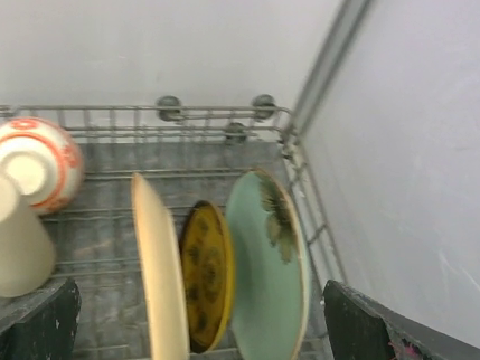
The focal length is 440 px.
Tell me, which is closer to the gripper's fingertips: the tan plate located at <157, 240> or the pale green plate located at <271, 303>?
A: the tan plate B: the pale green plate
A

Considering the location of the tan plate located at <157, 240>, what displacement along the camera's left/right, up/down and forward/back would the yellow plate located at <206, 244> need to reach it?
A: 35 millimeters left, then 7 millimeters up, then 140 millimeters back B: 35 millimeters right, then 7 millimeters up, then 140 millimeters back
A

